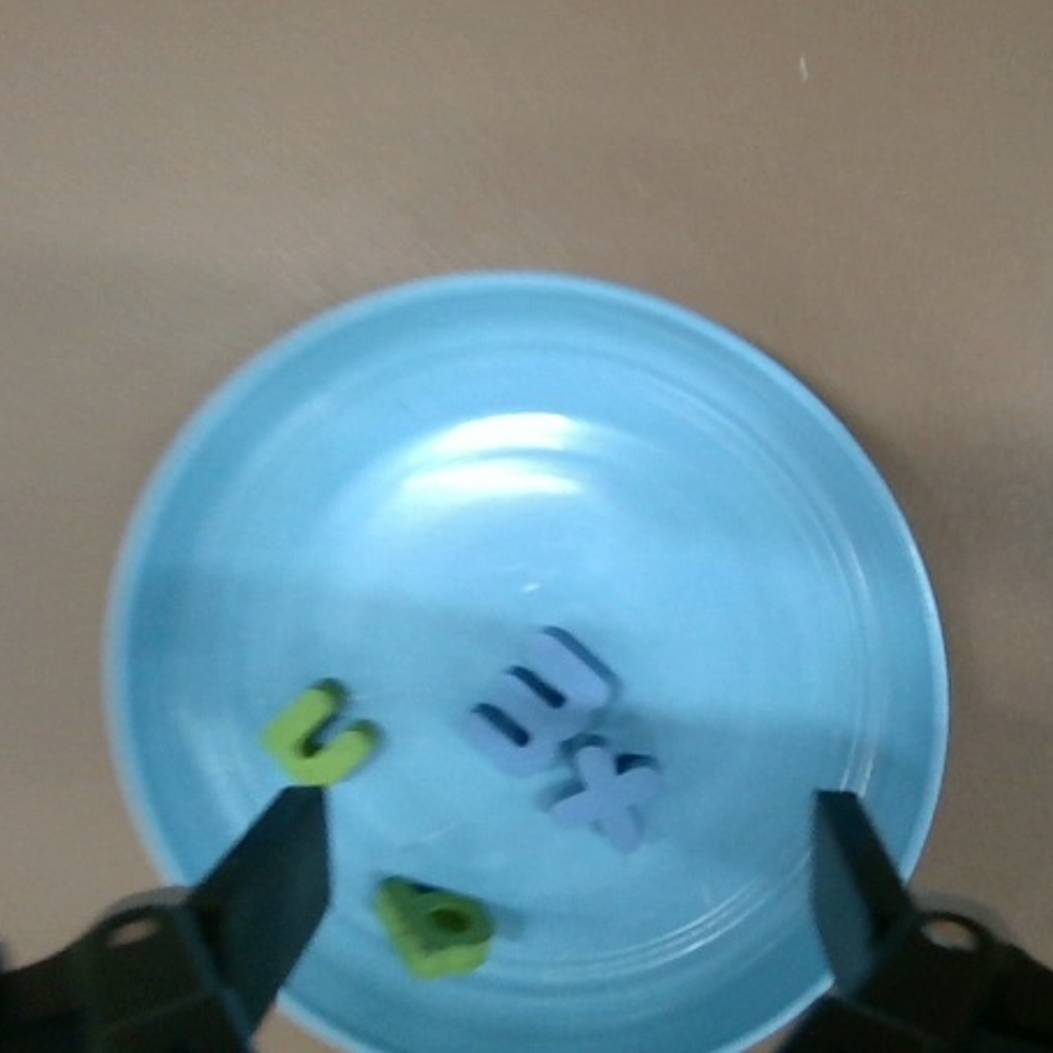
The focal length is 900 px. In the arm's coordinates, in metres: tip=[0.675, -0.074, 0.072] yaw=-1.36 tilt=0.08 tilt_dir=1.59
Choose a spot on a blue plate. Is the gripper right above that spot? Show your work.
Blue plate: pixel (475, 461)
Going straight down, the gripper lands at: (606, 733)
Error right in the picture ≈ -0.031 m
Error up in the picture ≈ 0.069 m
Picture right, in the arm's axes = (cos(yaw), sin(yaw)) = (cos(-1.36), sin(-1.36)) = (0.209, -0.978)
Picture up, in the arm's axes = (-sin(yaw), cos(yaw)) = (0.978, 0.209)
Move = error right × picture right + error up × picture up = -0.031 × (0.209, -0.978) + 0.069 × (0.978, 0.209) = (0.061, 0.045) m
New position = tip + move = (0.675, -0.074) + (0.061, 0.045) = (0.736, -0.029) m
Length of the move = √(0.061² + 0.045²) = 0.076 m
Lined up (within 0.02 m)? 0.076 ≥ 0.02, so no
